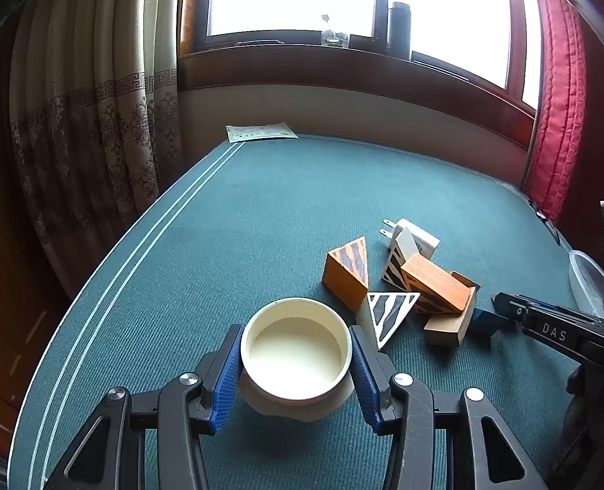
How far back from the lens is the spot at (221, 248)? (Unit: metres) about 0.221 m
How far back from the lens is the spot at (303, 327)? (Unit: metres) about 0.119 m
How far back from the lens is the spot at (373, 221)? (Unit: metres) about 0.277 m
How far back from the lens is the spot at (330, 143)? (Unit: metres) about 0.503 m
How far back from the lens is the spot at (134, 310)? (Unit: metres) about 0.156 m
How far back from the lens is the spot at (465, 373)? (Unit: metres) about 0.137 m
